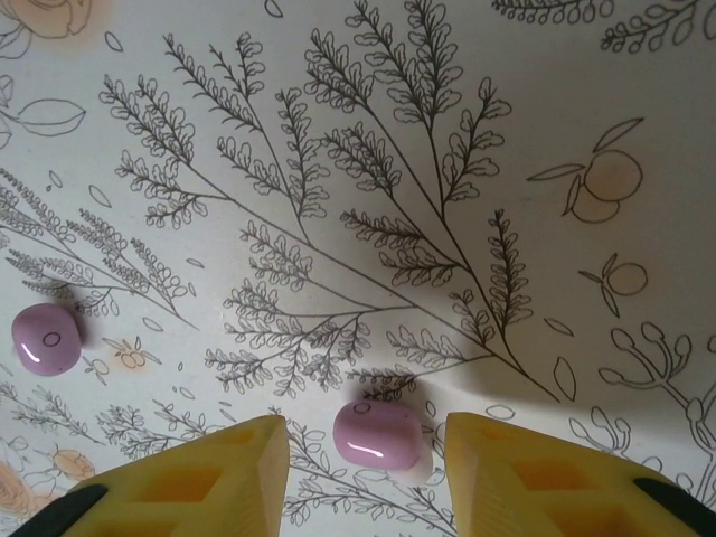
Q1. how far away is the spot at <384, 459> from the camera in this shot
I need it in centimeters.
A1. 10.2 cm

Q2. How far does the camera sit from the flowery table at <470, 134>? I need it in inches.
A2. 3.2 in

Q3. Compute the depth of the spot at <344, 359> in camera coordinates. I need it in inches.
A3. 4.3 in

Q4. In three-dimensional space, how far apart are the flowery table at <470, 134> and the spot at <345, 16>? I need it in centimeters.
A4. 3.1 cm

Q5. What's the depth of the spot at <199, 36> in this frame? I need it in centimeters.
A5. 8.6 cm

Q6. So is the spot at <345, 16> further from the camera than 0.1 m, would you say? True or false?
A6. False

